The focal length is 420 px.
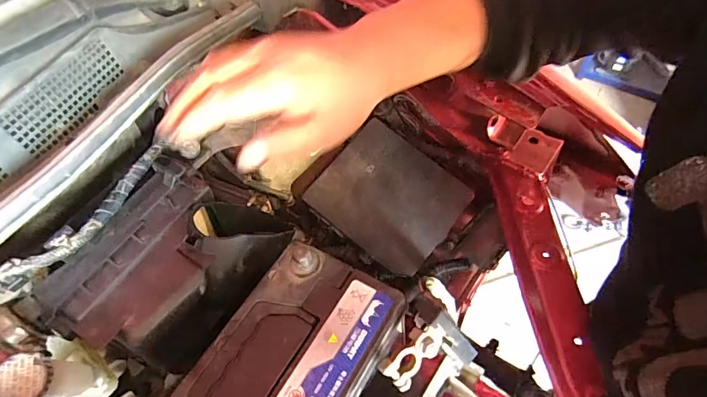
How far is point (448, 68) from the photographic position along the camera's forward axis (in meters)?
0.360

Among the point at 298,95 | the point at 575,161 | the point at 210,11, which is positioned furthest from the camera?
the point at 575,161

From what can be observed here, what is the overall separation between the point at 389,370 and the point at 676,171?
9.57 inches

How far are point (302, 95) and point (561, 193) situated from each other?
508mm

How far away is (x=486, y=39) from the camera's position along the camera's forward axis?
0.351 meters

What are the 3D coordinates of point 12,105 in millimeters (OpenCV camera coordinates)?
(-287, -78, 344)

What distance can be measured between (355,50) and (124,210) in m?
0.253

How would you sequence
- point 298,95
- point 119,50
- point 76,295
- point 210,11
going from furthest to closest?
point 210,11
point 119,50
point 76,295
point 298,95

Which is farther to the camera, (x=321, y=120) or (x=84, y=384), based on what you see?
(x=84, y=384)

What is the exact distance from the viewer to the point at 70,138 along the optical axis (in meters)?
0.385

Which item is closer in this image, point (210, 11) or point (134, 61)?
point (134, 61)

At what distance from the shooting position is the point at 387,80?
334 mm

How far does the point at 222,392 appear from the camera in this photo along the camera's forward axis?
0.325 metres

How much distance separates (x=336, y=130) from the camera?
326mm

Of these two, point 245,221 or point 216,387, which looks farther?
point 245,221

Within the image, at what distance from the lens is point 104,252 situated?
361 millimetres

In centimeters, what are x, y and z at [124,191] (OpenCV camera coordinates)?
(-21.5, -0.7, 38.7)

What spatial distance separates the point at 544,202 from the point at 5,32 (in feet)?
1.762

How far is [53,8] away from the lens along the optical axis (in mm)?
374

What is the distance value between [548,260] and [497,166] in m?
0.128

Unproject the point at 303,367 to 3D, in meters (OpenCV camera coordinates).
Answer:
(-0.040, 0.133, 0.329)

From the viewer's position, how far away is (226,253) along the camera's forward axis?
38.7 cm

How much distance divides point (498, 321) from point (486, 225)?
1.283 meters
